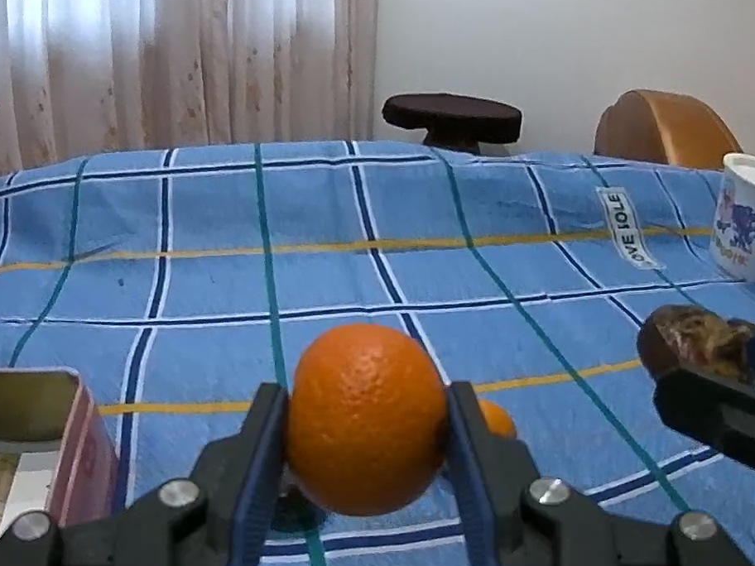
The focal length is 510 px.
How much jaw opening does the small orange fruit at [367, 414] require? -> Just about 1.3 inches.
Need depth of the small orange fruit at [367, 414] from the camera. -> Maybe 3.9 inches.
Which lies at the greater depth: the dark stool or the dark wrinkled fruit at [675, 336]? -> The dark stool is further away.
